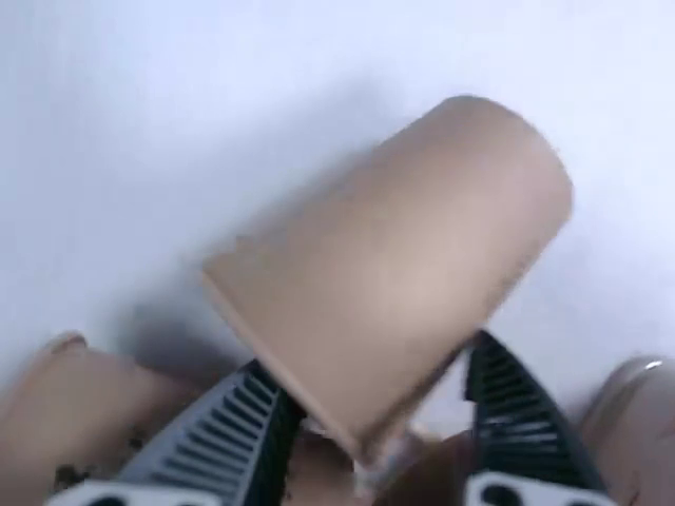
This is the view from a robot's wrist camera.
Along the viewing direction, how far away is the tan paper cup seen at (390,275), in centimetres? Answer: 10
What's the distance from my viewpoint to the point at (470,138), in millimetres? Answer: 114
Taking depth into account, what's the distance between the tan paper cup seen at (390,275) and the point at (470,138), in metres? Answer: 0.04
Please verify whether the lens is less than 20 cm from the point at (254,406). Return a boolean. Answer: true
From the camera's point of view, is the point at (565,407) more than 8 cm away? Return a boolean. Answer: true
